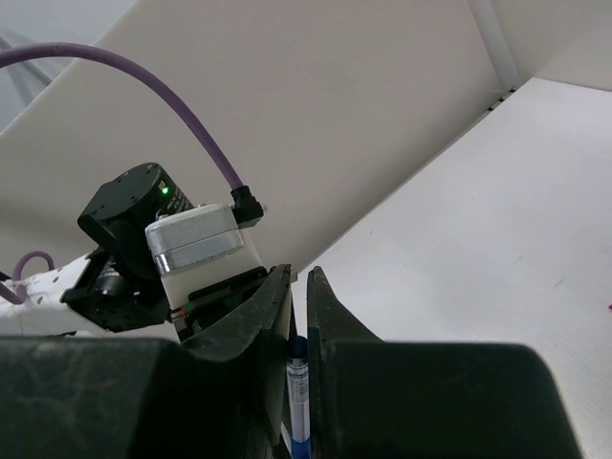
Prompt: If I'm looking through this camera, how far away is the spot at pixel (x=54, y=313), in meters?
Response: 0.33m

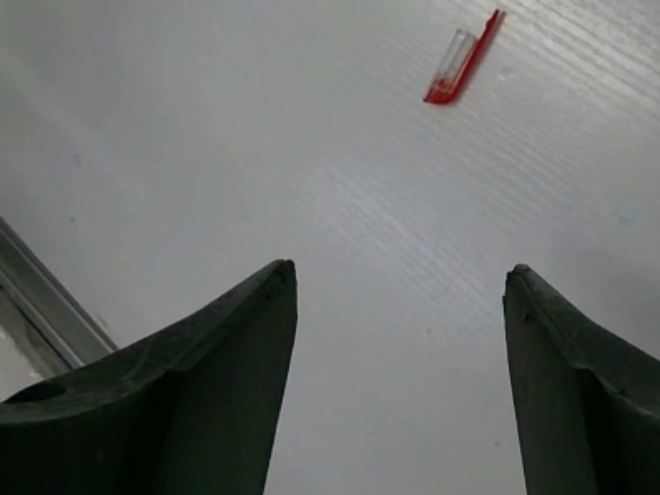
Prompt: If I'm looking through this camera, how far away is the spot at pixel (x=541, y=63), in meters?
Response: 0.26m

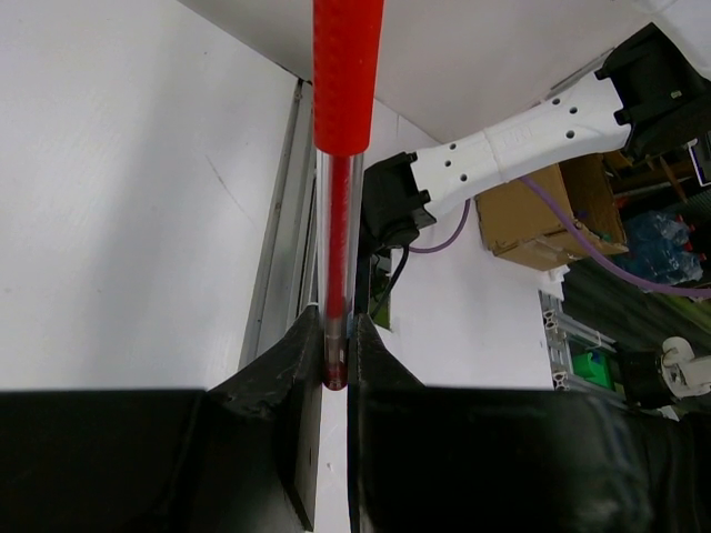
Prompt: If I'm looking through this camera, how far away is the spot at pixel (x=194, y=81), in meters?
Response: 0.52m

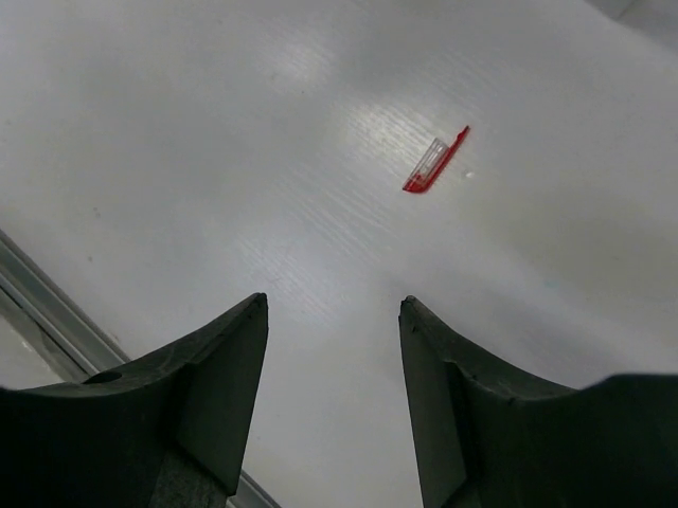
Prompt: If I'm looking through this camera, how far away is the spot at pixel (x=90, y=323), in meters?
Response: 0.35m

